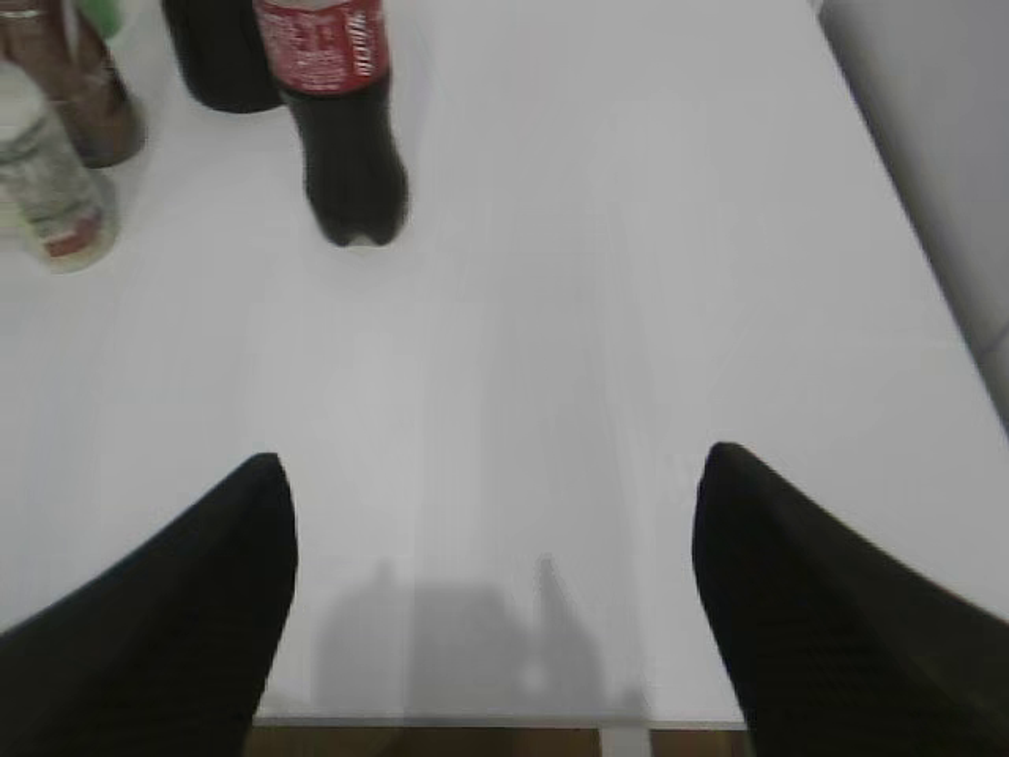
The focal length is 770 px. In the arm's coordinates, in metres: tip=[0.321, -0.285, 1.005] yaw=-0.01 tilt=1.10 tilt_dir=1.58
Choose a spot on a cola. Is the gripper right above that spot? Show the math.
Cola: at (341, 112)
Going straight down, the gripper lands: below the picture
Offset right in the picture: about -0.077 m
Offset up in the picture: about 0.278 m
Picture right, in the arm's axes = (cos(yaw), sin(yaw)) = (cos(-0.01), sin(-0.01)) = (1.000, -0.010)
Picture up, in the arm's axes = (-sin(yaw), cos(yaw)) = (0.010, 1.000)
Move = offset right * picture right + offset up * picture up = -0.077 * (1.000, -0.010) + 0.278 * (0.010, 1.000) = (-0.074, 0.279) m
Target = tip + move = (0.321, -0.285) + (-0.074, 0.279) = (0.247, -0.006) m
Distance to move = sqrt((-0.074)^2 + 0.279^2) = 0.289 m
Lined up (within 0.02 m)? 0.289 >= 0.02, so no
